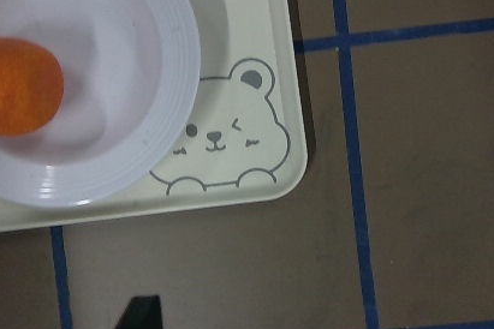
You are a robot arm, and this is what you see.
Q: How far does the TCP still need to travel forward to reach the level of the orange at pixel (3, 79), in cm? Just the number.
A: 22.9
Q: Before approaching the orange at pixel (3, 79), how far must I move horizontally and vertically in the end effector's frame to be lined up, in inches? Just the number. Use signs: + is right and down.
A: [-8.2, -2.1]
